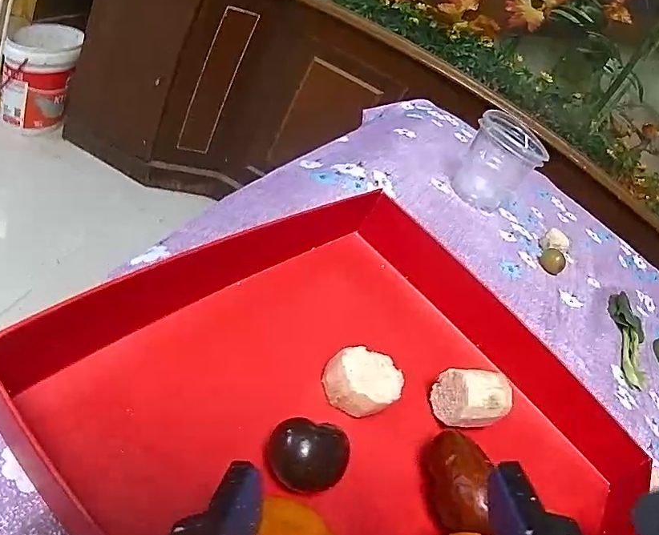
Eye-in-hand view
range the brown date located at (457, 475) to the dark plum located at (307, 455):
62 mm
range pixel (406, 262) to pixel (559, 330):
161 mm
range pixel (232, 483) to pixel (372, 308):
165 mm
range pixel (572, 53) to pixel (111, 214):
1396 mm
